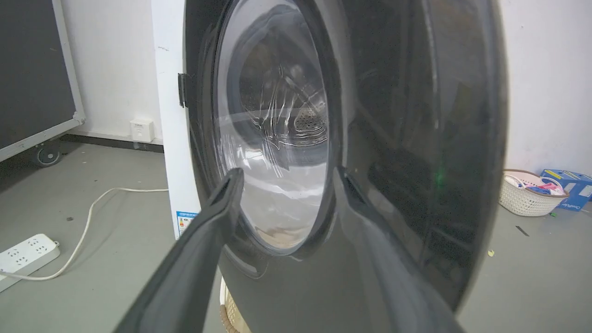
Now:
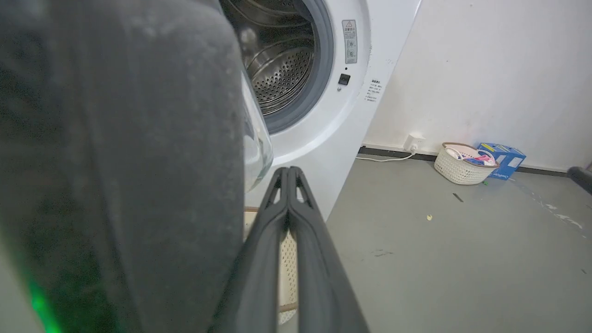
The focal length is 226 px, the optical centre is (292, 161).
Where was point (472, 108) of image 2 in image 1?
[532, 132]
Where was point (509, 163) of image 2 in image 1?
[581, 192]
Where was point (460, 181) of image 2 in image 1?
[523, 212]
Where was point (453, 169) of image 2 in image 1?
[515, 198]
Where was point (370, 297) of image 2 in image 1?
out of view
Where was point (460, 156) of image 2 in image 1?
[521, 184]
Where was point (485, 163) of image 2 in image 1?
[552, 192]
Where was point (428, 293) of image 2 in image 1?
out of view
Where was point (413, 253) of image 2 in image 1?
[475, 294]
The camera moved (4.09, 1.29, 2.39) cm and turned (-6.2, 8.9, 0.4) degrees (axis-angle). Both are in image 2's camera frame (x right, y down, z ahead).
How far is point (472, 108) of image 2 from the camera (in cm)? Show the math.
Match in image 1: (532, 132)
Lens distortion: too large to triangulate
Estimated depth ≈ 121.3 cm
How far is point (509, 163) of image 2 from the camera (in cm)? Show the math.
Match in image 1: (581, 192)
Lens distortion: too large to triangulate
Estimated depth ≈ 130.3 cm
